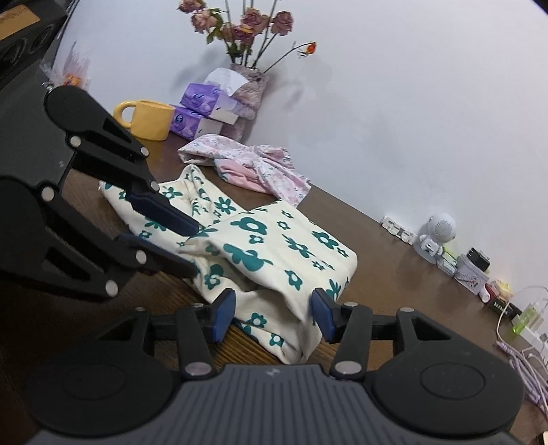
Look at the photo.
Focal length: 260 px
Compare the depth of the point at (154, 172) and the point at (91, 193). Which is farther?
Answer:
point at (154, 172)
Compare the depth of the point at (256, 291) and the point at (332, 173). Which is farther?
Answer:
point at (332, 173)
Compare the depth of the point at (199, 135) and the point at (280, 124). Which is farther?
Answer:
point at (280, 124)
